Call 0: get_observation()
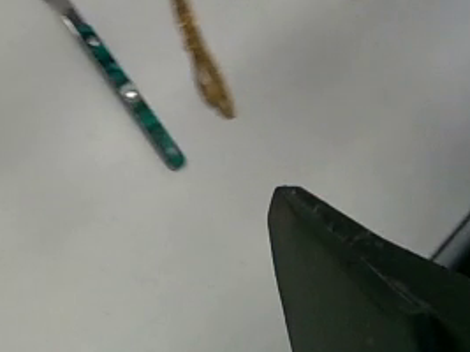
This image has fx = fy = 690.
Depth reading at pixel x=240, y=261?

About 464 mm from the camera.

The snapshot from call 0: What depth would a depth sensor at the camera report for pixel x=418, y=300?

90 mm, roughly.

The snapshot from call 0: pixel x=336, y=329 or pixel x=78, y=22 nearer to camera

Pixel x=336, y=329 is in front.

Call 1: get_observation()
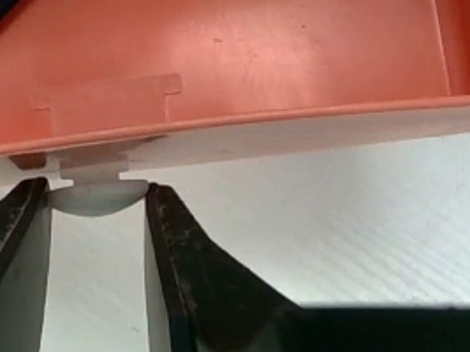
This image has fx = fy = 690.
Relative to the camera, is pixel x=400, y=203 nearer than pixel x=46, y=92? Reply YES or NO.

NO

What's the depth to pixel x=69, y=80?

186 mm or so.

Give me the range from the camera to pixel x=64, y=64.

I'd estimate 186 mm.

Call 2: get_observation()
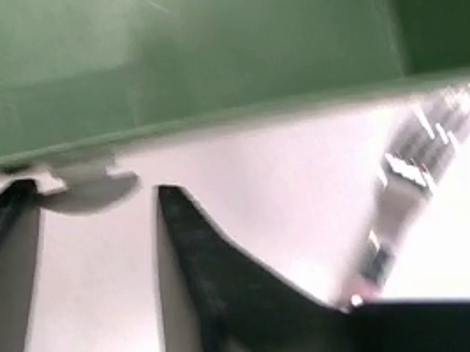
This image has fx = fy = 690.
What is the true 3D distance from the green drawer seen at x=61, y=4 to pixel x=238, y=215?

Approximately 186 mm.

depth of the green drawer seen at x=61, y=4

Depth: 159 mm.

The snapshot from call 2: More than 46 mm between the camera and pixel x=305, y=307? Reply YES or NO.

YES

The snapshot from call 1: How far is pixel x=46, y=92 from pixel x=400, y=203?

About 140 mm, straight-line.

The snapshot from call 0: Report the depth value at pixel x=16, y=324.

Depth: 391 mm.

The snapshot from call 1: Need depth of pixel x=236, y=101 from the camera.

Close to 192 mm.

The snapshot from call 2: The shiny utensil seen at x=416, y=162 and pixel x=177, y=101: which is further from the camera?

Probably the shiny utensil seen at x=416, y=162.

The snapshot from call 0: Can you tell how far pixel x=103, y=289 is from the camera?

Looks like 419 mm.

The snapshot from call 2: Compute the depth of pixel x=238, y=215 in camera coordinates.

Roughly 330 mm.

